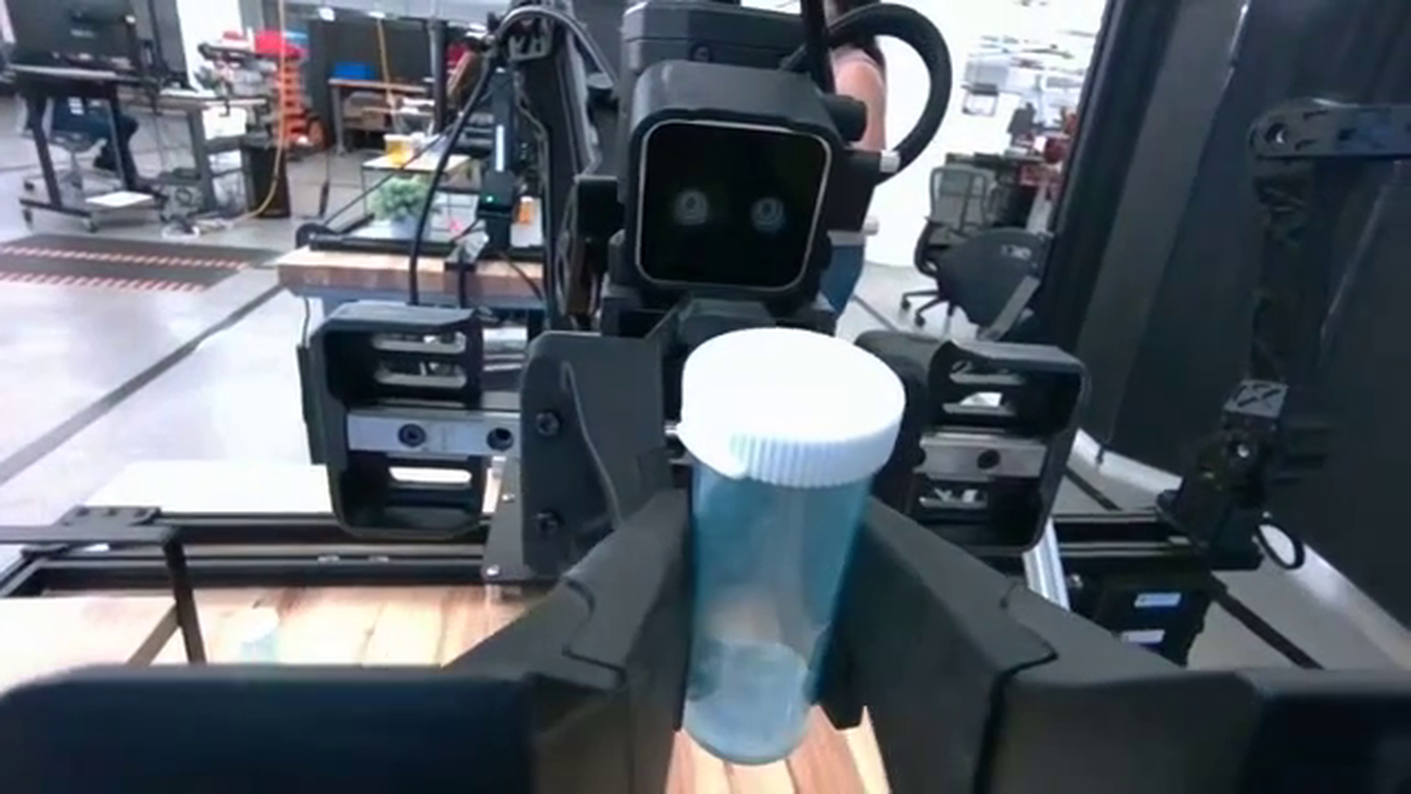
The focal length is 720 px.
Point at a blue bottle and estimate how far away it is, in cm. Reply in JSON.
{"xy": [790, 398], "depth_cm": 8.6}
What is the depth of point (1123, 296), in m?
2.781
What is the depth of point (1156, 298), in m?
2.670
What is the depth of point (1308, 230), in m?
0.565
